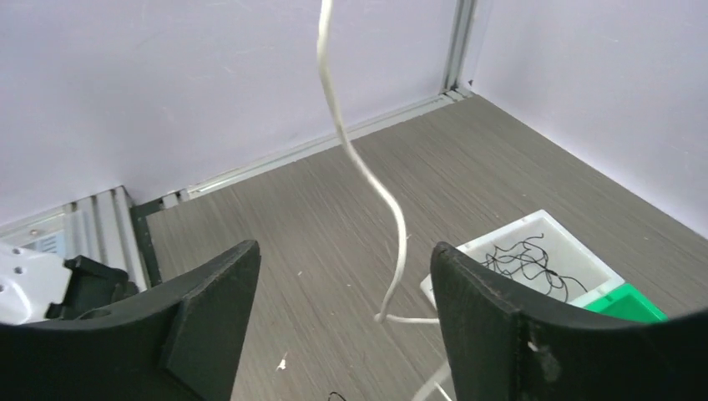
* **depth margin pixel 386,60 over pixel 700,237 (centimetres):** 21.1
* **pixel 275,21 z-depth (centimetres):** 56.9
* **d(pixel 275,21, pixel 700,237) (centimetres):** 71.6
* **pixel 94,262 distance from viewpoint (centimetres):** 33.5
* **camera-to-pixel 299,238 distance (centimetres):** 53.5
* **depth of pixel 293,281 (centimetres):** 48.6
* **pixel 581,286 camera range (centimetres):** 41.6
